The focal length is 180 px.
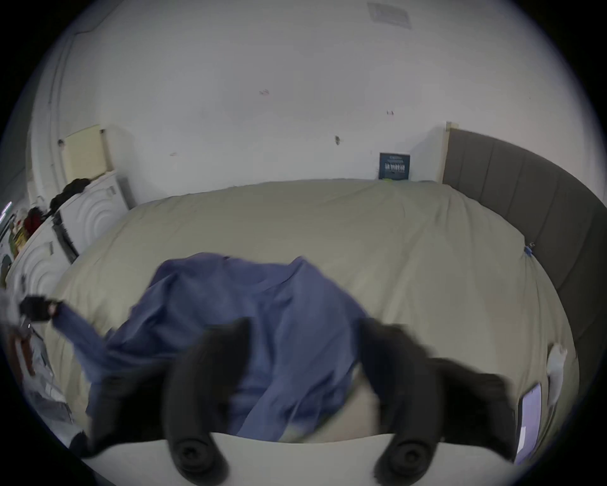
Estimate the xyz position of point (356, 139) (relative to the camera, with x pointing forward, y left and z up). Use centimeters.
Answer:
(77.1, -26.2, 51.5)

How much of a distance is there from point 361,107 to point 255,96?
51.6 cm

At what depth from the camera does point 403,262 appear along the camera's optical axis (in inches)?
12.46

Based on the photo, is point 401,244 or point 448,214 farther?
point 448,214

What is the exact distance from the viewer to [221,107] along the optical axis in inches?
27.46

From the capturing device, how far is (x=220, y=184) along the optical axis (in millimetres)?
958

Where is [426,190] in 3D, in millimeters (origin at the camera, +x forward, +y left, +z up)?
(622, -519, 222)

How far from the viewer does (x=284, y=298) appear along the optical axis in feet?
0.788

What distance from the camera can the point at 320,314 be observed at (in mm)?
210

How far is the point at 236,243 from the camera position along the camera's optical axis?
0.428m

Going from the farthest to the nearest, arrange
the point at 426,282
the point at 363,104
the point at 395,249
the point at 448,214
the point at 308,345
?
the point at 363,104
the point at 448,214
the point at 395,249
the point at 426,282
the point at 308,345

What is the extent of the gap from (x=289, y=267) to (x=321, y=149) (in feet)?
2.416

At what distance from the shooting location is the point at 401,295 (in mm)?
259

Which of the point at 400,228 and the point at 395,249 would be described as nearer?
the point at 395,249

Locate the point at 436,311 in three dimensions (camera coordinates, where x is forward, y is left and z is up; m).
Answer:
(0.222, -0.211, -0.109)

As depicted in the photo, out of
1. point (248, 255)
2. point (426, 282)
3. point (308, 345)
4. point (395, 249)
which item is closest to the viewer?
point (308, 345)

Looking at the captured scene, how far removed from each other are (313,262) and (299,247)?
6.0 cm

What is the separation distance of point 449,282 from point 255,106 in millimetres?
1012

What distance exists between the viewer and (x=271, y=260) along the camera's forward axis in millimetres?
364

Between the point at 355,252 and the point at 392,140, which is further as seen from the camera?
the point at 392,140

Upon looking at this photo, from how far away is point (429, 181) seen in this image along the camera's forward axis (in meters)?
0.747

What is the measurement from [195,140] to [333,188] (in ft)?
2.730

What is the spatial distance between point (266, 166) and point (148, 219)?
0.676 m
